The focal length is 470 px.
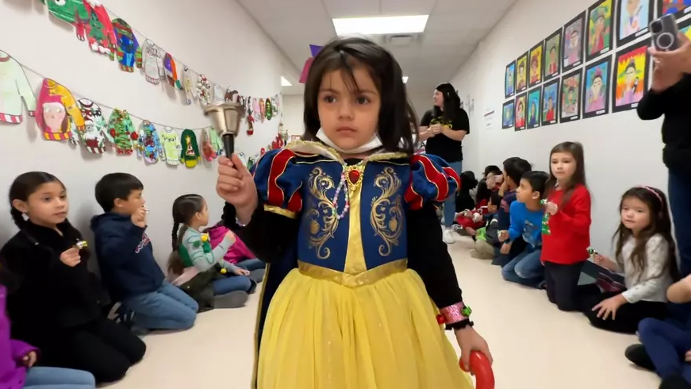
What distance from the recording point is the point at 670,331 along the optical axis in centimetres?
163

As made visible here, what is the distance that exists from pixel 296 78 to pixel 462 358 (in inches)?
264

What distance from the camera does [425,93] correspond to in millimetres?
9478

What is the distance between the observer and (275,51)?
5643mm

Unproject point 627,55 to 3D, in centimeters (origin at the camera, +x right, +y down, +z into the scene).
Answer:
(151, -75, 247)

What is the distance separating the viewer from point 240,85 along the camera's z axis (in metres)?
4.19

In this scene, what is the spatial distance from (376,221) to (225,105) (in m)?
0.34

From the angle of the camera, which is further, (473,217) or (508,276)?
(473,217)

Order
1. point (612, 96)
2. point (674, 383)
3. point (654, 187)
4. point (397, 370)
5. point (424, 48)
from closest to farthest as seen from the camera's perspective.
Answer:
1. point (397, 370)
2. point (674, 383)
3. point (654, 187)
4. point (612, 96)
5. point (424, 48)

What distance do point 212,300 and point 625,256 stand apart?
2095 mm

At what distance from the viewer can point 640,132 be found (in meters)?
2.36

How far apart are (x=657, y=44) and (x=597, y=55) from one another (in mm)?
1747

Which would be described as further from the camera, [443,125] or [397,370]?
[443,125]

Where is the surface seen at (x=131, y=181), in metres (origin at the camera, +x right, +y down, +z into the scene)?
(-0.98, -0.06, 2.17)

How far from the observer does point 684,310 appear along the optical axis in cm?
176

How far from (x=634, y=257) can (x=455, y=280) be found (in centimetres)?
149

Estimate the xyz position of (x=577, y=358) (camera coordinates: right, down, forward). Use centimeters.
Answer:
(93, 65, 183)

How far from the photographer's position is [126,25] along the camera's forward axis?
2.33m

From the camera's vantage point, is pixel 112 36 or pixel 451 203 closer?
pixel 112 36

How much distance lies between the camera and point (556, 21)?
3.43 m

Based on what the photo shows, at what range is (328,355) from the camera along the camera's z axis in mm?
794

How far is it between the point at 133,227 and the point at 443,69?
625cm

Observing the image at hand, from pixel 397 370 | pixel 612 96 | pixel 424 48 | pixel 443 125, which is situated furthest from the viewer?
pixel 424 48
